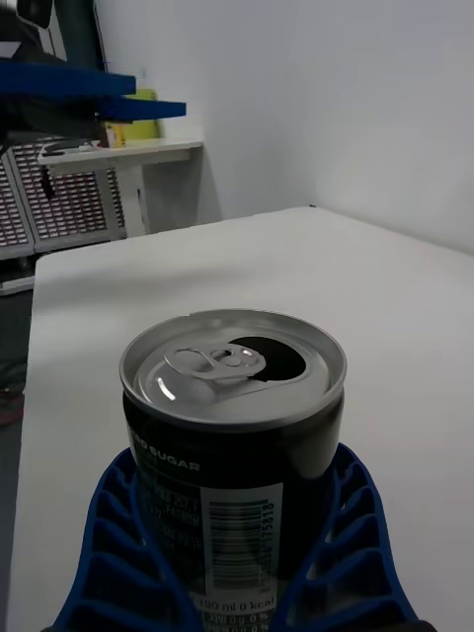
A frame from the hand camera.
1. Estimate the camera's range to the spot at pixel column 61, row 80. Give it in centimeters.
The spot at pixel column 61, row 80 sits about 27.7 centimeters away.
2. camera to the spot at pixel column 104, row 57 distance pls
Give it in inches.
Depth: 118.0 inches.
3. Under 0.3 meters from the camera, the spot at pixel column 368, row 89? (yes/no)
No
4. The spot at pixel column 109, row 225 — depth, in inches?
It's 118.6 inches away.
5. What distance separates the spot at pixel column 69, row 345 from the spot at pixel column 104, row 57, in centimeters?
Close to 340.7 centimeters.
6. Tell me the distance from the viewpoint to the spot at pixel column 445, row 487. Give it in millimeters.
Somewhere near 234 millimeters.
